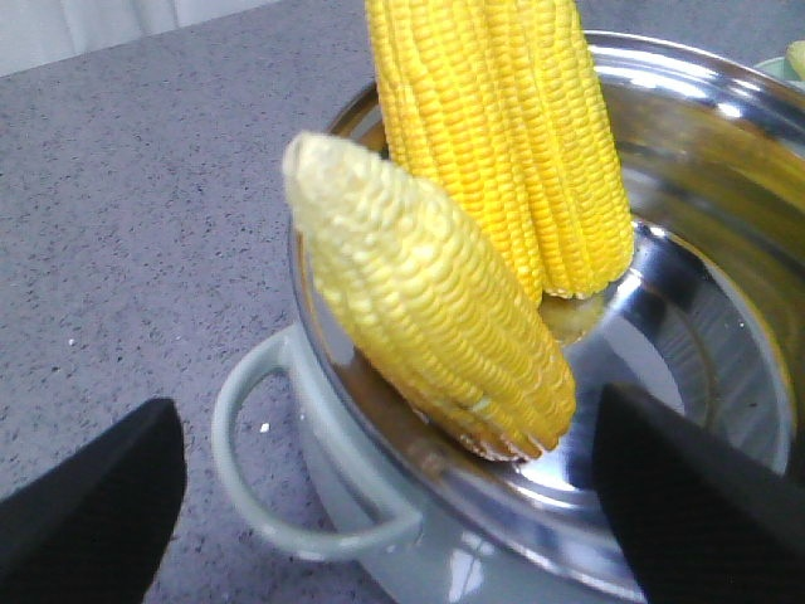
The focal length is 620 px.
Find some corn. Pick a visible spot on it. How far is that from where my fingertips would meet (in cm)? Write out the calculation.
Where the fingertips would meet: pixel (389, 431), depth: about 12.0 cm
Corn: pixel (423, 292), depth: about 14.0 cm
Ahead = object depth - fingertip depth = 14.0 - 12.0 = 2.0 cm
Right of the fingertips: about 0.8 cm
Down from the fingertips: about -2.6 cm
Total distance = sqrt(ahead^2 + right^2 + down^2) = sqrt(2.0^2 + 0.8^2 + (-2.6)^2) = 3.4 cm
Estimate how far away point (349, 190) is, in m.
0.122
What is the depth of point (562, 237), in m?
0.273
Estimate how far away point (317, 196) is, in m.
0.120
